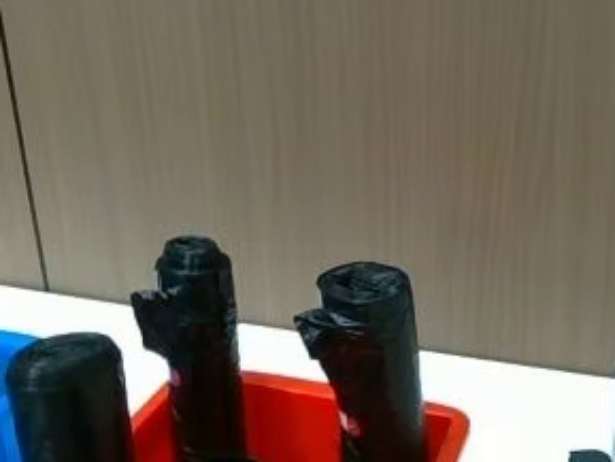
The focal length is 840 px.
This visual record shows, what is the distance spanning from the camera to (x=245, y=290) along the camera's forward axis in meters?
0.714

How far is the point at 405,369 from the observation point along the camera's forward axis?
1.310 feet

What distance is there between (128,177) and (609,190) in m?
0.389

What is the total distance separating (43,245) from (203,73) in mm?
244

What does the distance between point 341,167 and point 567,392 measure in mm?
237

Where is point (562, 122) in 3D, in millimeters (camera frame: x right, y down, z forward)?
(176, -75, 563)

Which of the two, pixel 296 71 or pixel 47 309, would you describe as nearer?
pixel 296 71

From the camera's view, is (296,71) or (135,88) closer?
(296,71)

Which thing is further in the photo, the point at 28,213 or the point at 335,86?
the point at 28,213

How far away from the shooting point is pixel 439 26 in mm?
571

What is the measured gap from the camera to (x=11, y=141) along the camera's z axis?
749mm

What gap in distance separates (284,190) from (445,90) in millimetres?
155

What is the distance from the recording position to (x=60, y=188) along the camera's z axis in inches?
29.46

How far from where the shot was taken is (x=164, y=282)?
1.478 feet

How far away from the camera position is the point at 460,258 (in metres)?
0.629

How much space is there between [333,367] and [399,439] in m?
0.051

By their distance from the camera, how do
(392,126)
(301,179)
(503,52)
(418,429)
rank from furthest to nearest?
(301,179), (392,126), (503,52), (418,429)

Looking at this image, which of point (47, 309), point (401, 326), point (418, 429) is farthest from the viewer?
point (47, 309)

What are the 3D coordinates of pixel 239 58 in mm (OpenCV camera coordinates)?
(-50, -130, 637)

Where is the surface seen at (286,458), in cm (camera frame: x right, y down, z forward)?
(-1.2, 13.7, 50.9)

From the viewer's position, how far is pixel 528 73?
559 millimetres

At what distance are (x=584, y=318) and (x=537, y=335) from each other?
0.039 meters

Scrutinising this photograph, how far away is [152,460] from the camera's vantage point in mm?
474
